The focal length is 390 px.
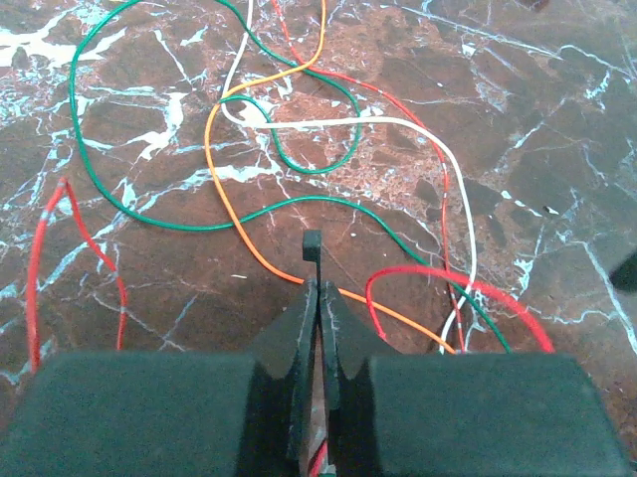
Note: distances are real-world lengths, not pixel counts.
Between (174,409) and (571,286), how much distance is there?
0.231 m

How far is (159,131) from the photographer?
17.8 centimetres

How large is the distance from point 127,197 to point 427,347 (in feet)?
0.470

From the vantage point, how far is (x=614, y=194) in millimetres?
252

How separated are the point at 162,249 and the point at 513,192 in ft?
0.630

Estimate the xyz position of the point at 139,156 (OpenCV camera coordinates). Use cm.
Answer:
(-7.9, -3.7, 17.0)

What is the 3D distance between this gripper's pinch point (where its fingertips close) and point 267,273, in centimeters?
2.2

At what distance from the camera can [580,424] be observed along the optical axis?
0.031 m

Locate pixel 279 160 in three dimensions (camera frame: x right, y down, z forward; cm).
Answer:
(-2.0, -3.9, 19.0)

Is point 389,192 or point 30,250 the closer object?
point 30,250

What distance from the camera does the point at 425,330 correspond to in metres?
0.171

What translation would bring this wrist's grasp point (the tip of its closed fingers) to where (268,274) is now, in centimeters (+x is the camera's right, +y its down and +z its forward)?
(-1.5, -0.3, 1.5)

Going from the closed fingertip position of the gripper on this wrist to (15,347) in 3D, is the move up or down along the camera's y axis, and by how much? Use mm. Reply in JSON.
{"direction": "down", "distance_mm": 18}

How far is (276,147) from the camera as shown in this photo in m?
0.190

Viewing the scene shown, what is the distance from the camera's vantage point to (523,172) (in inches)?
9.28

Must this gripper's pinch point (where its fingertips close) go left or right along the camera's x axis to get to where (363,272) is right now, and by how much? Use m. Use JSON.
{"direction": "right", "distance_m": 0.026}

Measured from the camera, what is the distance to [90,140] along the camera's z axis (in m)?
0.167

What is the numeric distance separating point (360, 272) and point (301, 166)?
6.0cm

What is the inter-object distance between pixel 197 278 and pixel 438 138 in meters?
0.157

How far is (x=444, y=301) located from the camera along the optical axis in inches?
7.19

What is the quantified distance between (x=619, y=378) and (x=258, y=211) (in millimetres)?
196

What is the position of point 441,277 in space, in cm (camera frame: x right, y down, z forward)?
(5.9, 1.8, 18.8)

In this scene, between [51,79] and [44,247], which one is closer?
[44,247]

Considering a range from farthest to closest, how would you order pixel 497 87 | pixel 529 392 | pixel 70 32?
1. pixel 497 87
2. pixel 70 32
3. pixel 529 392

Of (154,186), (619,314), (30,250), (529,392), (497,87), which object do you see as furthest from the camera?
(497,87)

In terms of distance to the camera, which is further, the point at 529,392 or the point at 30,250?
the point at 30,250

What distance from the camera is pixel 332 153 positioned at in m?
0.201
